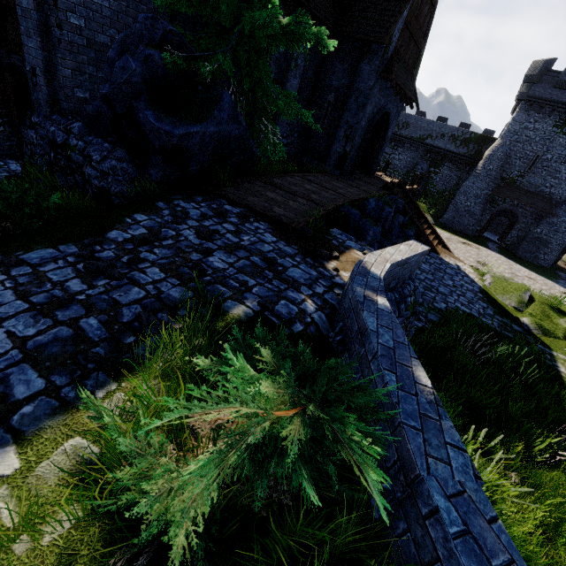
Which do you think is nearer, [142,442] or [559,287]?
[142,442]

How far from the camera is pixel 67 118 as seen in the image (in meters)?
7.42

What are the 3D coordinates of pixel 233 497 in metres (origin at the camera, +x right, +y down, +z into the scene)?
(-0.33, 1.43, 1.89)

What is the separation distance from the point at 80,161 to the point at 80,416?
681 cm

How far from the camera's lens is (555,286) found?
961 inches

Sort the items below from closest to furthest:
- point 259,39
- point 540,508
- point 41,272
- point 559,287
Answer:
point 41,272 < point 540,508 < point 259,39 < point 559,287

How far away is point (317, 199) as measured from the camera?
994 centimetres

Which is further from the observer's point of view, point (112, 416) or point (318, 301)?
point (318, 301)

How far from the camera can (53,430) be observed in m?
2.11

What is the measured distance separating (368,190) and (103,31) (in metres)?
11.5

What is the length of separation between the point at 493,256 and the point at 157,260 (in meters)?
32.1

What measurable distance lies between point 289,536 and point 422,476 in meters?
0.97

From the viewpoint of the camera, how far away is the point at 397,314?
19.3 feet

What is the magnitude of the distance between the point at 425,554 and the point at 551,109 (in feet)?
135

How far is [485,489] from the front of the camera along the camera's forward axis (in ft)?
15.7

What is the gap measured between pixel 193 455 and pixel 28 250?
4.22 m

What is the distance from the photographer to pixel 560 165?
2881cm

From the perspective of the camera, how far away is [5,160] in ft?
30.5

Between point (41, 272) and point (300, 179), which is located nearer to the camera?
point (41, 272)

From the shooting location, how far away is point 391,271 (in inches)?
211

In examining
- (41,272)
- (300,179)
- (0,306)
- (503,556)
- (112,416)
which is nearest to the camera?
(503,556)

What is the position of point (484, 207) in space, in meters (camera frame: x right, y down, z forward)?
(23.55, -8.85, 33.12)

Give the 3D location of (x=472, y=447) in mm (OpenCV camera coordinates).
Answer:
(3210, 2776, 4789)
